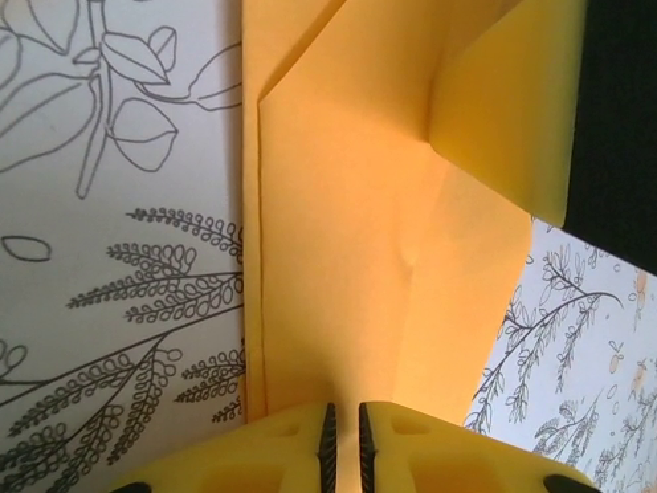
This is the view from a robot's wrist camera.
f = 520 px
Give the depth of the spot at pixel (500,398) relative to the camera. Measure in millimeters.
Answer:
148
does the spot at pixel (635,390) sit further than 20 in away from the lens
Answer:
no
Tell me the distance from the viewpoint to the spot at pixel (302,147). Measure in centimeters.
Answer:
8.6
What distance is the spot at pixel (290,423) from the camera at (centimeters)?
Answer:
8.1
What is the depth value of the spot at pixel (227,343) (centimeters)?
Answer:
8.3
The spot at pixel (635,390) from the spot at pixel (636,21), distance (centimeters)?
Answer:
22.5
